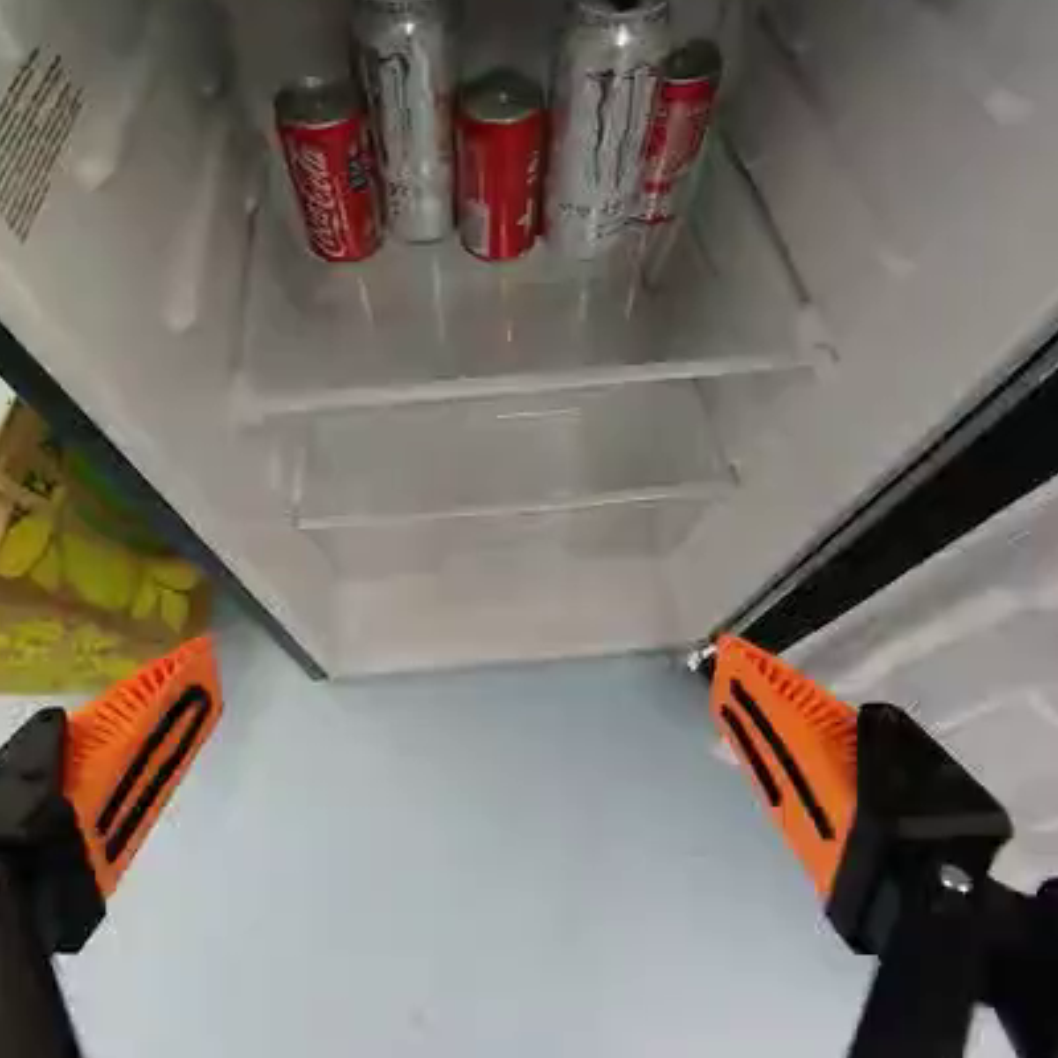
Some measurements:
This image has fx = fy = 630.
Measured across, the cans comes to 5.4 cm.
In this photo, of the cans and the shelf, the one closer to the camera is the cans.
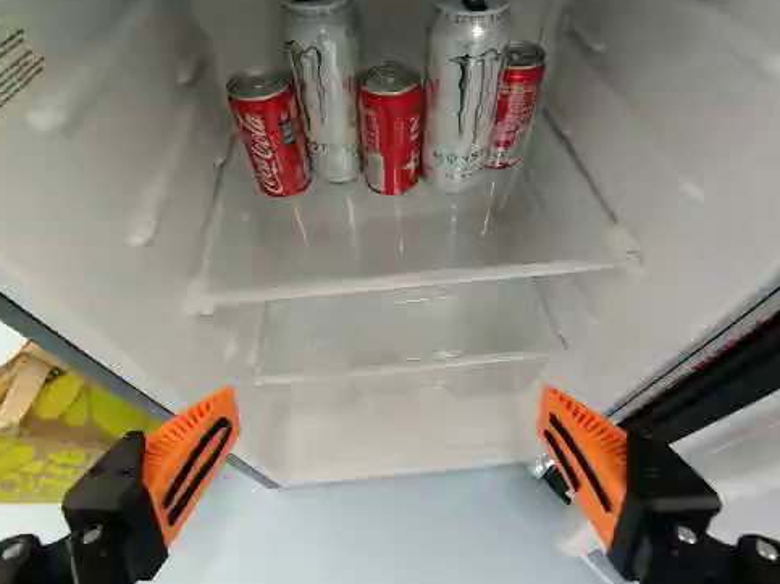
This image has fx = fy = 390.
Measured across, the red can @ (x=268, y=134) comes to 4.7 cm.
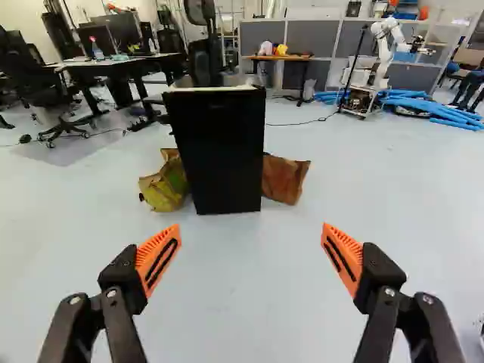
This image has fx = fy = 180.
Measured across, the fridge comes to 44.6 cm.
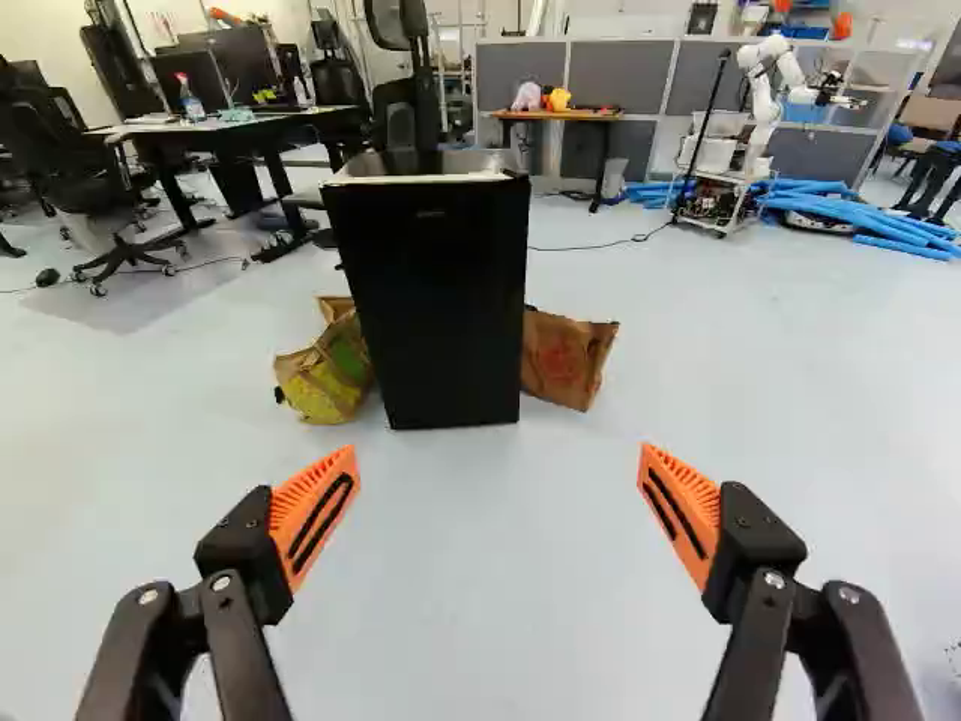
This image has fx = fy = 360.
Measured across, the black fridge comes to 45.2 cm.
